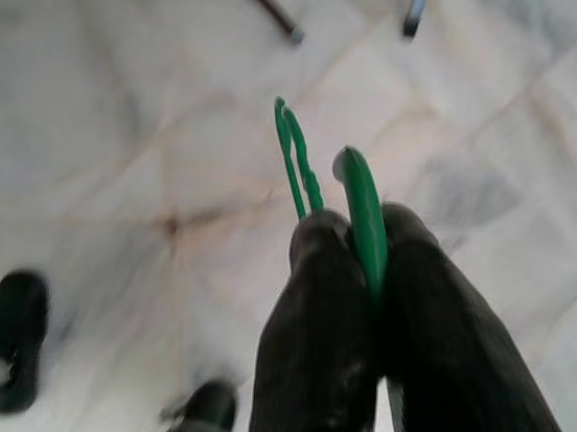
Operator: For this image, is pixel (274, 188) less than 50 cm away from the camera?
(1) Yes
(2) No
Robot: (2)
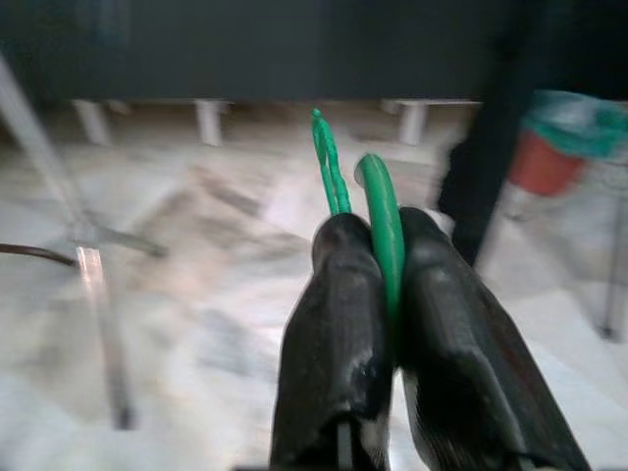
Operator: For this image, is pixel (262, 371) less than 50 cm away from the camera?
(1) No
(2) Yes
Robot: (1)
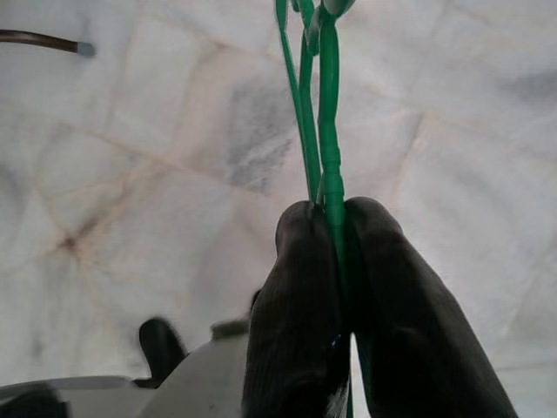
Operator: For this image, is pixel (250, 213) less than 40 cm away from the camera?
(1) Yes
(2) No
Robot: (2)
